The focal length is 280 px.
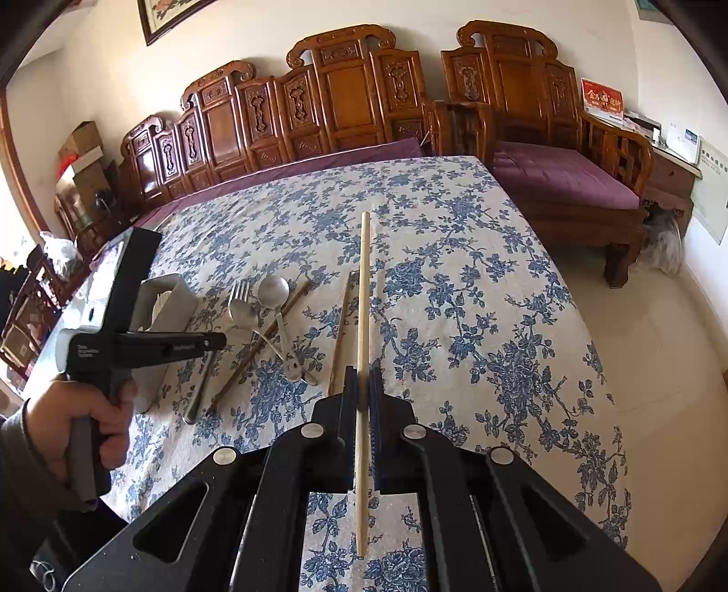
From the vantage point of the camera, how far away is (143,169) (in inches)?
51.78

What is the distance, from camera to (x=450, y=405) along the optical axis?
21.7cm

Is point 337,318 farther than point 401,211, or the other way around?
point 401,211

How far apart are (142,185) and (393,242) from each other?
80.16 inches

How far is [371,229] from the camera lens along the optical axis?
42.0 centimetres

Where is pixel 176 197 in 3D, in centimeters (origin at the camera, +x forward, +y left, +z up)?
(141.6, 119.5, 70.4)

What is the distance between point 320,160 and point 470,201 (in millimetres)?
907

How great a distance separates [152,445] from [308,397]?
0.676ft

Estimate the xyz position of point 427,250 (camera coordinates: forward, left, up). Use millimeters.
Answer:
(364, -88, 76)

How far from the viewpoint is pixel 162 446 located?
0.729 ft

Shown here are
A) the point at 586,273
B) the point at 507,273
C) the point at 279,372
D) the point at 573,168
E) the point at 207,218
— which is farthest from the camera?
the point at 586,273

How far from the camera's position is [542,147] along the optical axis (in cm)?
89.6

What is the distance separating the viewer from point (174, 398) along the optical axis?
0.268 metres

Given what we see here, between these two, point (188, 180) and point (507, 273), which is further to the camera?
point (188, 180)

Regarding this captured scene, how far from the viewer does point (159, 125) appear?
113.4 cm

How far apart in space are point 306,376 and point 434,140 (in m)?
0.934

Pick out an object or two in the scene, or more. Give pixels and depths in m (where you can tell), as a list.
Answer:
- holder (174,291): 0.329 m
- blue floral cloth (455,273): 0.324 m
- pale floor (637,318)
- pale wooden chopstick (364,296)

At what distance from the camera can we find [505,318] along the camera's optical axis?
266 millimetres
